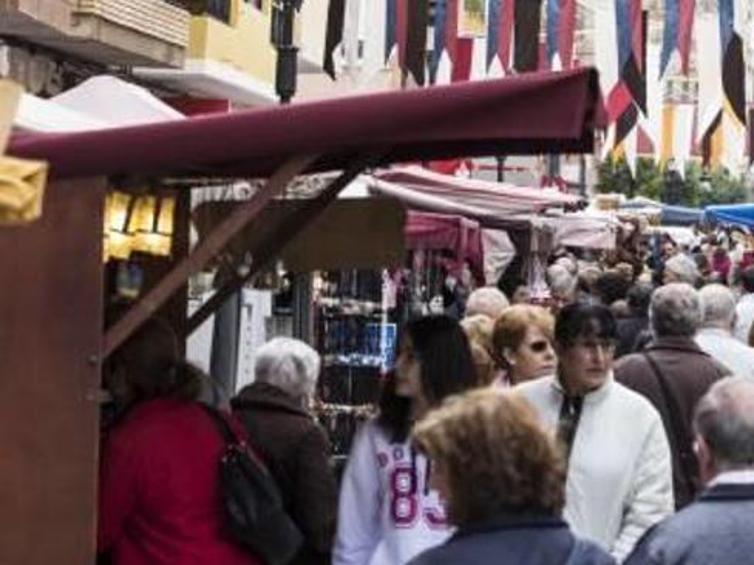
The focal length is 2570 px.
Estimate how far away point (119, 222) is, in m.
9.297
